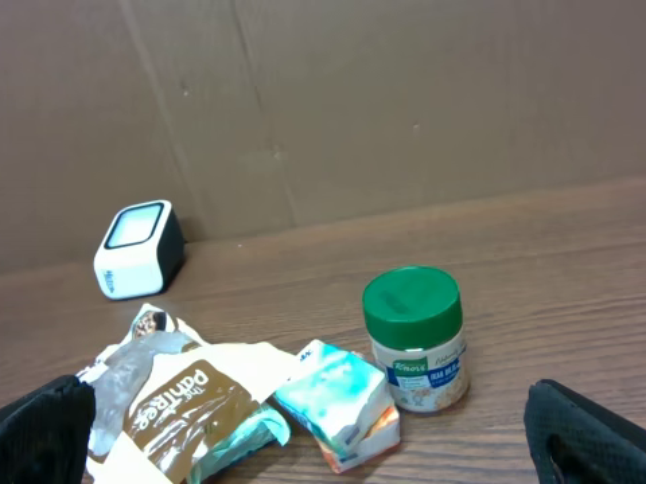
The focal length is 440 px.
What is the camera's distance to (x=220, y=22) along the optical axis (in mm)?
536

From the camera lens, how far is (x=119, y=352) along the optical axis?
1.284ft

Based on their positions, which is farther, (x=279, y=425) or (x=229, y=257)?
(x=229, y=257)

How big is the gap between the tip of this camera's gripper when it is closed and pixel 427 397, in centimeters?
22.1

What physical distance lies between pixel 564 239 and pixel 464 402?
0.24m

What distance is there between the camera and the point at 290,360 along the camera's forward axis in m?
0.32

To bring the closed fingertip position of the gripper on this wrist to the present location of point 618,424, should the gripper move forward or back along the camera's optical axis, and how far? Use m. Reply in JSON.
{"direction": "back", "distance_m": 0.023}

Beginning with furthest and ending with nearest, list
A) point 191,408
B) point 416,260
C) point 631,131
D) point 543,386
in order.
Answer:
1. point 631,131
2. point 416,260
3. point 191,408
4. point 543,386

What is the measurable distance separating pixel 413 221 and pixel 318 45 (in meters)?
0.25

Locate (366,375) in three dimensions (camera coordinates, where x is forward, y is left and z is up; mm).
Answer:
(274, -27, -84)

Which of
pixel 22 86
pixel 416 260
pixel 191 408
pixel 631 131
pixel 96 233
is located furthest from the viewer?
pixel 96 233

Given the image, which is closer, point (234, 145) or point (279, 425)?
point (279, 425)

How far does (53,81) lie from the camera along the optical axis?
610 millimetres

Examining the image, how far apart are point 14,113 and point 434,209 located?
0.64 metres

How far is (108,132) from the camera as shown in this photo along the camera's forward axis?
63.3cm

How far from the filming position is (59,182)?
0.69m

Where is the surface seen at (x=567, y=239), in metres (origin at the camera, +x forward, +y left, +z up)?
(0.454, -0.254, 0.002)

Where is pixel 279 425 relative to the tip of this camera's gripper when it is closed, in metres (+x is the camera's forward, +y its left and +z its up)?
(0.193, 0.028, -0.087)

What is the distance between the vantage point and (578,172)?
0.55 meters

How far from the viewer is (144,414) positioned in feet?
0.95

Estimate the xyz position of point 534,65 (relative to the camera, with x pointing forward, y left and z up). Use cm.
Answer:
(50.5, -24.6, 20.6)

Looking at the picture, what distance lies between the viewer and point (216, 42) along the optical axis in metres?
0.55

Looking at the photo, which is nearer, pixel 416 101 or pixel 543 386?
pixel 543 386

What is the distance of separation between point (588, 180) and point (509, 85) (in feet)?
0.54

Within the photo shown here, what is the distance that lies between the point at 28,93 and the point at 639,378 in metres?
0.79

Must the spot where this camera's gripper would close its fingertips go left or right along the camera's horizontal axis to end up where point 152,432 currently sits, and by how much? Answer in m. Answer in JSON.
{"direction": "left", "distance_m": 0.108}

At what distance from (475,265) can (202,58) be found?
1.389 feet
